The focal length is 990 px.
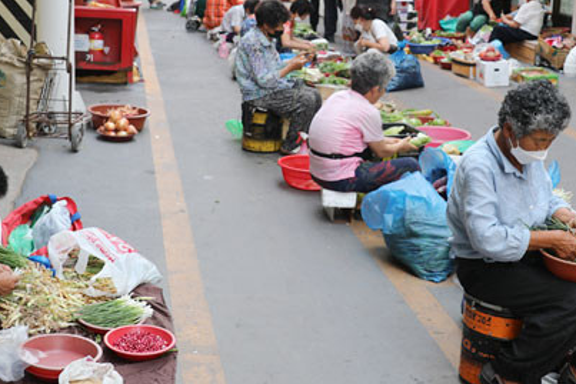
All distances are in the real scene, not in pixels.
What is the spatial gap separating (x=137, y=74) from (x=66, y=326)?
26.0ft

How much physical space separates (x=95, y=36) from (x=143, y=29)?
667 cm

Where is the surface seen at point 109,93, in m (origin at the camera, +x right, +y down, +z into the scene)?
(-2.03, -1.13, 11.27)

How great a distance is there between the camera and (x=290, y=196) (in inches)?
294

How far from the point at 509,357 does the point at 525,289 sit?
31 cm

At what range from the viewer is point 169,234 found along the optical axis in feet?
21.3

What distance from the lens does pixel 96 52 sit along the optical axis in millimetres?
11330

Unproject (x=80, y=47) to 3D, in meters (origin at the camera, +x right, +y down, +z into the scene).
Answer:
(-2.32, -1.62, 11.11)

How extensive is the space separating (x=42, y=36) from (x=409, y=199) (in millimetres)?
4792

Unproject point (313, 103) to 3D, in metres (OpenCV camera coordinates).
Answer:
(0.23, -0.78, 8.66)

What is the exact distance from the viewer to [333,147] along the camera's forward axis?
6635 mm

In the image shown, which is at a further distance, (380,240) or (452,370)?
(380,240)

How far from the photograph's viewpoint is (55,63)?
28.7 ft

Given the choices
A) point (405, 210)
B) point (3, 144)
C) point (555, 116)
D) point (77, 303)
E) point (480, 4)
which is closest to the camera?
point (555, 116)

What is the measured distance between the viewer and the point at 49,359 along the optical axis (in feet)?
14.8

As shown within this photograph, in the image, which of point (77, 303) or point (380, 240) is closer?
point (77, 303)

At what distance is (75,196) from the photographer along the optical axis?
7158 millimetres

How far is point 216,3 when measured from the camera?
54.4 feet

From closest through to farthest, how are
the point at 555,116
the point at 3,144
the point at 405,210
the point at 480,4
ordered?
the point at 555,116, the point at 405,210, the point at 3,144, the point at 480,4

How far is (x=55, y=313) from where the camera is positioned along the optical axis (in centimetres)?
485

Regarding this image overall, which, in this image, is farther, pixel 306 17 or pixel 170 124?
pixel 306 17

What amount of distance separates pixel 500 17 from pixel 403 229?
29.3 ft

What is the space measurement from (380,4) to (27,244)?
908cm
